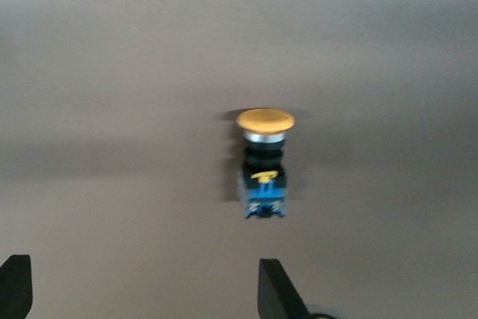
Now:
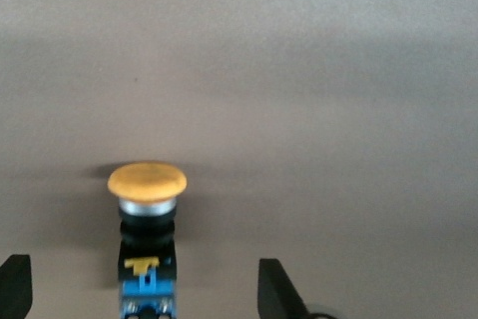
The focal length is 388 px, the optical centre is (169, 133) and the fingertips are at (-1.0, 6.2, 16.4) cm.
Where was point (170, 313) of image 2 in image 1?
[279, 212]
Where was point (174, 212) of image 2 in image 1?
[284, 141]
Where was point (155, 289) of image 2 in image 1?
[270, 194]
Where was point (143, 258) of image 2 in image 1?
[266, 171]
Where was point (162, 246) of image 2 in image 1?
[275, 165]
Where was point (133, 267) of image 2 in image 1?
[259, 177]
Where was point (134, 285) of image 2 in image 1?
[255, 191]
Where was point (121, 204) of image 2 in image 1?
[246, 136]
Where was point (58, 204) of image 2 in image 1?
[197, 138]
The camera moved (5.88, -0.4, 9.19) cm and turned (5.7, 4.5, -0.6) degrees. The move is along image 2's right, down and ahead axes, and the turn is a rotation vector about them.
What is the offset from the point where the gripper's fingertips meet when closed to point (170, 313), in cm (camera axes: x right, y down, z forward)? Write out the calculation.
In image 1: (279, 212)
Lens distortion: small
With the camera's turn undone = (279, 212) rotated by (-5.7, -4.5, 0.6) degrees = (248, 252)
Parallax in x = 248 - 170 = 78 px
Pixels from centre = 248 - 169 = 79 px
Depth = (focal length * move right - pixels from centre * move ahead) / parallax = (388 * 5.88 - 79 * 9.19) / 78 = (2281.44 - 726.01) / 78 = 1555.43 / 78 = 19.9 cm
Right of the camera = (x - centre x) * depth / focal length = (170 - 169) * 19.9 / 388 = 0.1 cm
Down from the camera = (y - centre y) * depth / focal length = (313 - 133) * 19.9 / 388 = 9.2 cm
Offset = (right, down, depth) - fingertips = (0.1, 9.2, 19.9) - (-1.0, 6.2, 16.4) = (1.1, 3.0, 3.5) cm
Is that point where the fingertips would close? no
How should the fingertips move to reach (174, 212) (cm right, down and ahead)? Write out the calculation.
In image 1: (284, 141)
Lens distortion: small
With the camera's turn undone = (284, 141) rotated by (-5.7, -4.5, 0.6) degrees = (252, 180)
Parallax in x = 252 - 174 = 78 px
Pixels from centre = 252 - 169 = 83 px
Depth = (focal length * move right - pixels from centre * move ahead) / parallax = (388 * 5.88 - 83 * 9.19) / 78 = (2281.44 - 762.77) / 78 = 1518.67 / 78 = 19.5 cm
Right of the camera = (x - centre x) * depth / focal length = (174 - 169) * 19.5 / 388 = 0.3 cm
Down from the camera = (y - centre y) * depth / focal length = (212 - 133) * 19.5 / 388 = 4.0 cm
Offset = (right, down, depth) - fingertips = (0.3, 4.0, 19.5) - (-1.0, 6.2, 16.4) = (1.3, -2.2, 3.1) cm
Is that point where the fingertips would close? no
